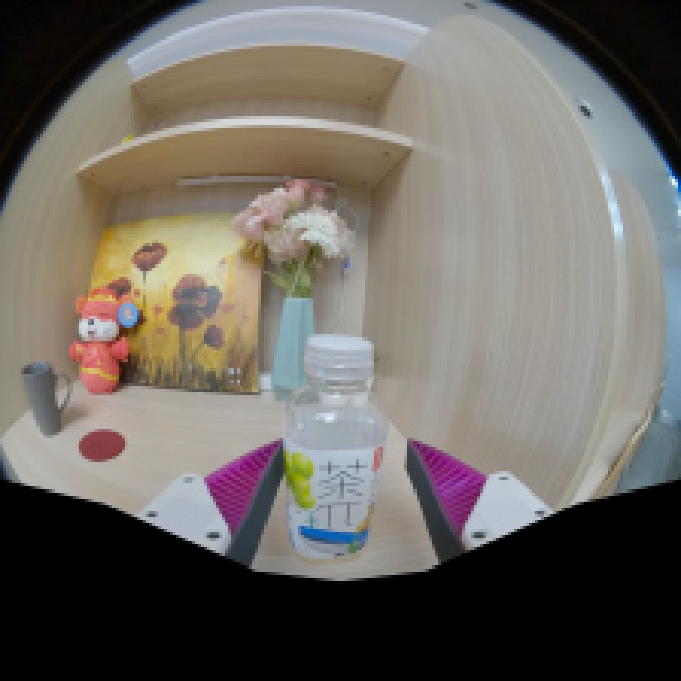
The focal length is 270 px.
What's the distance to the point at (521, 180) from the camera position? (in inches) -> Estimated at 6.3in.
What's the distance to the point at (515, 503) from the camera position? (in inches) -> Estimated at 2.7in.
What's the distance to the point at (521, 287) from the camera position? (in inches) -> Estimated at 7.2in.
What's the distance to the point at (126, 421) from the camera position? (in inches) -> Estimated at 12.3in.
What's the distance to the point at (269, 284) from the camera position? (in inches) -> Estimated at 23.1in.
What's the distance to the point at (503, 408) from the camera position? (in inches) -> Estimated at 7.8in.
